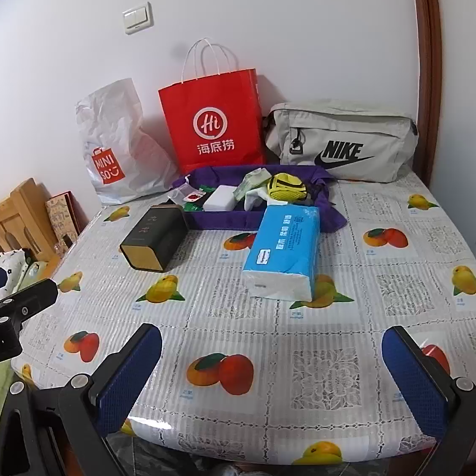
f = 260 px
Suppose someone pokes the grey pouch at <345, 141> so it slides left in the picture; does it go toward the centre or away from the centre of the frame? toward the centre
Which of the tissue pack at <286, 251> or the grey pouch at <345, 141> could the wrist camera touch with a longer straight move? the grey pouch
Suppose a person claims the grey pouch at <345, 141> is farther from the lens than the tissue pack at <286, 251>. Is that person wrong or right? right
